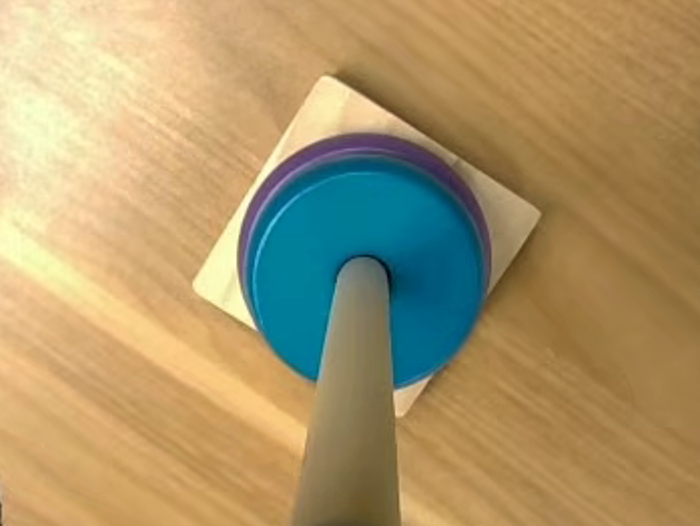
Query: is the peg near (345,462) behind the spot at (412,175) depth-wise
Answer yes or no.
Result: No
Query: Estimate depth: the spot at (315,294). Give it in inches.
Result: It's roughly 8.6in from the lens.
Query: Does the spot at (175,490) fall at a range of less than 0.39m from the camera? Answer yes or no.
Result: Yes
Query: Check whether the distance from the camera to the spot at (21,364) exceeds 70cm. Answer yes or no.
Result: No
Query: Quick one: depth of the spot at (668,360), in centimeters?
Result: I'd estimate 28.1cm.
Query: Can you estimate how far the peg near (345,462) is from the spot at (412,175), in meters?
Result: They're about 0.119m apart.
